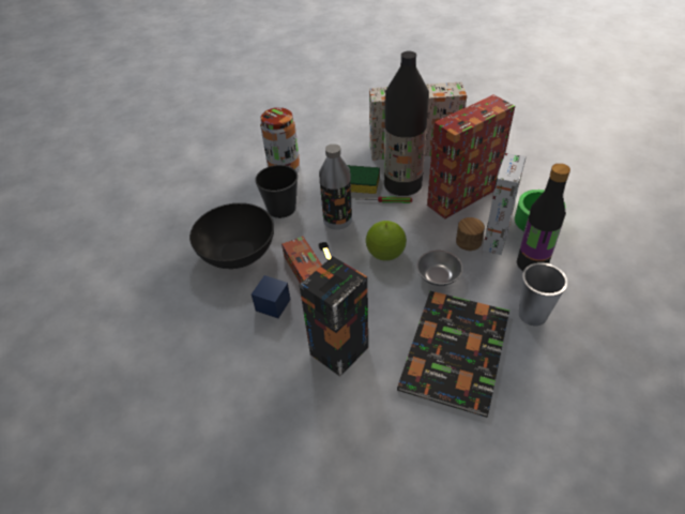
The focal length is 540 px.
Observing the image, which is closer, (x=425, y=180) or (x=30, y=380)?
(x=30, y=380)

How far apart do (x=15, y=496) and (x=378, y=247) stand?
2.311ft

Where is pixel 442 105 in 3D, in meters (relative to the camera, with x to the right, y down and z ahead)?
(0.225, -0.341, 1.225)

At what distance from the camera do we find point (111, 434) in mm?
858

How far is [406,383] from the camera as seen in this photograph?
2.898ft

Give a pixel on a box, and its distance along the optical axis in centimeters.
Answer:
(336, 314), 79.2 centimeters

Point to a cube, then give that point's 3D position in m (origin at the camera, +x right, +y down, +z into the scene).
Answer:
(271, 297), at (-0.127, 0.072, 0.974)

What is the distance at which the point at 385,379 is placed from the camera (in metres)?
0.904

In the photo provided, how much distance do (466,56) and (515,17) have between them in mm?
332

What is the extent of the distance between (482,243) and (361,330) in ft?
1.212

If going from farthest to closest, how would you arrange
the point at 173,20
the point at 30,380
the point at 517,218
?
1. the point at 173,20
2. the point at 517,218
3. the point at 30,380

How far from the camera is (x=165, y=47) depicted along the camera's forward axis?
1.803 meters

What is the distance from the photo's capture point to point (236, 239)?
1.146 metres

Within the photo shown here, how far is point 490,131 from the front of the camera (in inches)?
42.29

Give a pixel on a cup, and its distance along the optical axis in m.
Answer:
(276,181), 1.204 m

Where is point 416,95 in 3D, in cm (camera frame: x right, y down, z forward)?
(14.4, -31.2, 105.5)

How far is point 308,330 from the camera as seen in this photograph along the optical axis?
2.900ft

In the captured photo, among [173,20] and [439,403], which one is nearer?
[439,403]

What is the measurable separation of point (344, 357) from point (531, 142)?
0.789m

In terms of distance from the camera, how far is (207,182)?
4.238 ft
